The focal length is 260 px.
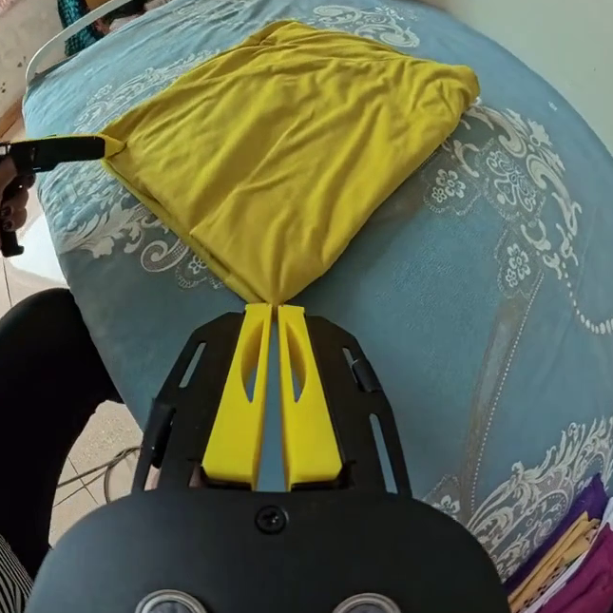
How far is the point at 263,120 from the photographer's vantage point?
0.26 meters

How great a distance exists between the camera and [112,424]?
0.70m

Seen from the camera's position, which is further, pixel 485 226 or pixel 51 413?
pixel 485 226

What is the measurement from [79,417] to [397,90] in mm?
590

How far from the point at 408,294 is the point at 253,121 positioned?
0.25 meters

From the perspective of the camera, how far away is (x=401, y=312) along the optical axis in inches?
9.42

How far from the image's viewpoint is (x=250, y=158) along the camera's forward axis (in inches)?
9.85

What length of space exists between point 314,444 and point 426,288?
220 mm

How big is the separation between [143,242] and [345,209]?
0.21 metres

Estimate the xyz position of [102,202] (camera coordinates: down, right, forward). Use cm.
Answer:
(-13.1, -24.4, 24.9)

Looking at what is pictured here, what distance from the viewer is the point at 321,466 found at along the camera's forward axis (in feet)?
0.20

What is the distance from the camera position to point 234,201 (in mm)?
235

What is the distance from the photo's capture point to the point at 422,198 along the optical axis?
269 millimetres

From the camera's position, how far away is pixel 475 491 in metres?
0.20

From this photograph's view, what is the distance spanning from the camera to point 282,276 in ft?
0.73

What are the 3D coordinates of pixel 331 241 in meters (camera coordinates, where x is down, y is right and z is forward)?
(-0.058, 0.023, 0.236)

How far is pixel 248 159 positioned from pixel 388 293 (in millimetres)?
194

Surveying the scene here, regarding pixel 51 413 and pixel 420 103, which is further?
pixel 420 103

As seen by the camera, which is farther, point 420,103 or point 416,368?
point 420,103

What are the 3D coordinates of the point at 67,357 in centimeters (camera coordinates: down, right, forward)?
(5.4, -25.5, 20.7)

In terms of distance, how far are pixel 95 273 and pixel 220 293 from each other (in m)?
0.15
